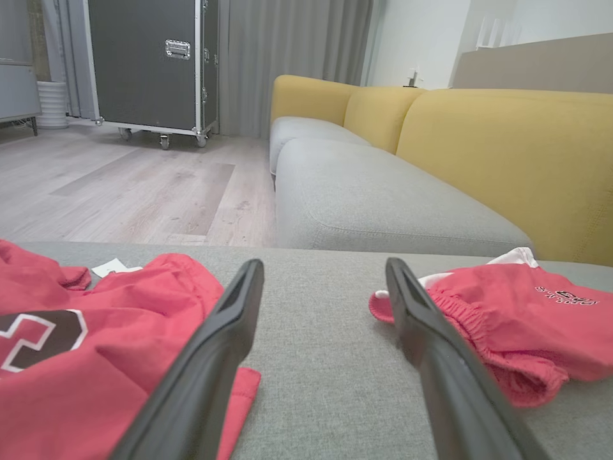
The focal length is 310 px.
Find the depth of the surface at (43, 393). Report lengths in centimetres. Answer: Roughly 12.3cm from the viewpoint.
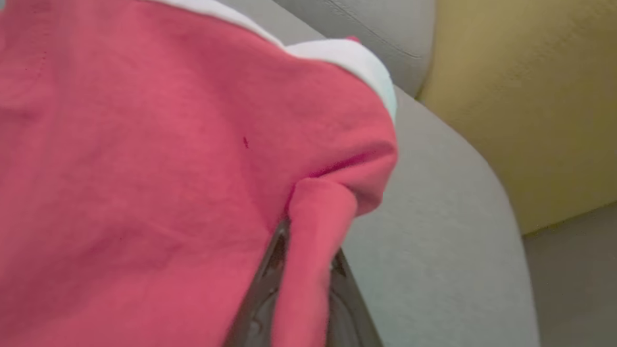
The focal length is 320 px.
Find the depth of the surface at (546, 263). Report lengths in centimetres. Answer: Roughly 53.4cm from the viewpoint.
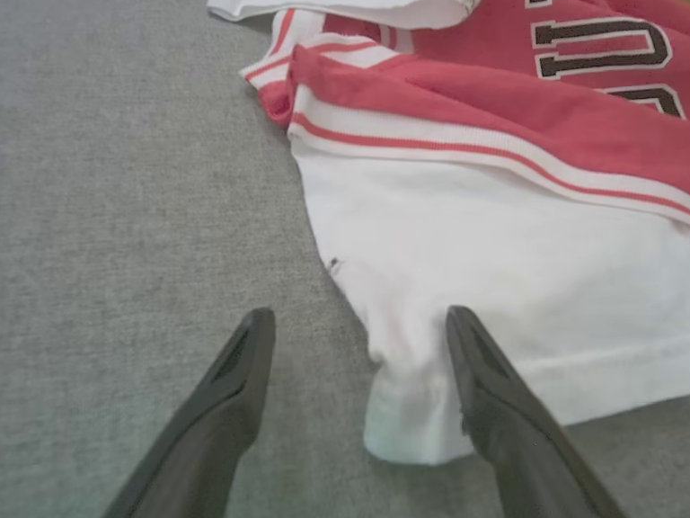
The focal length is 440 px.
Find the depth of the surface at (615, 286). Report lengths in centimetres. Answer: Roughly 12.3cm from the viewpoint.
